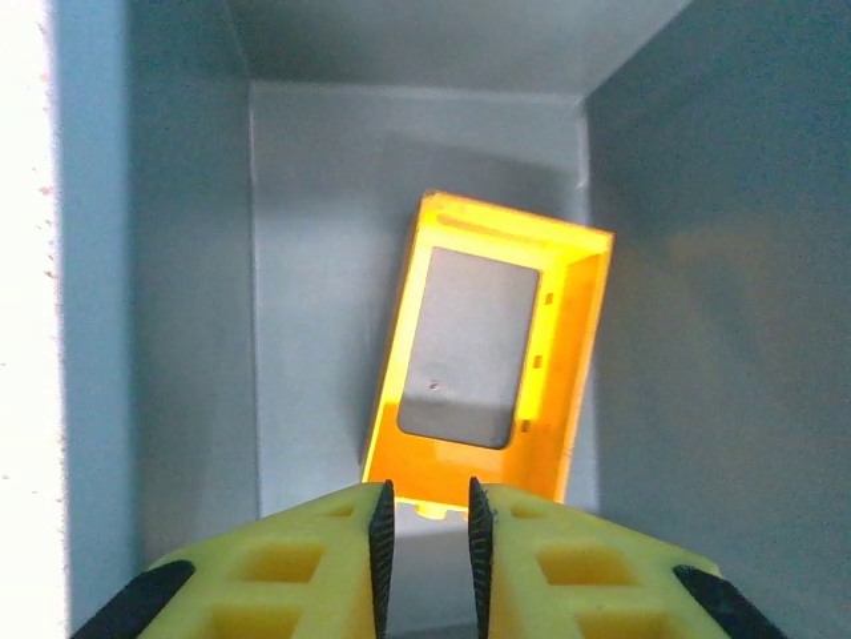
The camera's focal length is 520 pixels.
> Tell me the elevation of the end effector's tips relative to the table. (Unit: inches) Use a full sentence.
To bring its tips level with the table, the hand must descend 3.9 inches.
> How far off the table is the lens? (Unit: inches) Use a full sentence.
The lens's height over the table is 7.5 inches.
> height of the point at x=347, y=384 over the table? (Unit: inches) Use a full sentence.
Measured up from the table, the point at x=347, y=384 is at 0.0 inches.
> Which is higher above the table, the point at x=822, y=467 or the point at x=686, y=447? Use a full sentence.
The one that's higher is the point at x=822, y=467.
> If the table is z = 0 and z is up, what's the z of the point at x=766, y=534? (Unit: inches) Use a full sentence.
The point at x=766, y=534 is 3.2 inches above the table.
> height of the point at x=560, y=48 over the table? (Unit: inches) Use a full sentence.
The point at x=560, y=48 is 1.4 inches above the table.
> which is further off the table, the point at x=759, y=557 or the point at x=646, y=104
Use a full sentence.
Of the point at x=759, y=557 and the point at x=646, y=104, the point at x=759, y=557 is higher.
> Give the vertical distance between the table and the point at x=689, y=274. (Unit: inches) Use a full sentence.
Relative to the table, the height of the point at x=689, y=274 is 2.4 inches.
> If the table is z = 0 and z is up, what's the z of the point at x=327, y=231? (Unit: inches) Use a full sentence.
Measured up from the table, the point at x=327, y=231 is at 0.0 inches.
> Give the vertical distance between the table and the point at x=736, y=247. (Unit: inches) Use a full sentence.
Measured up from the table, the point at x=736, y=247 is at 3.1 inches.
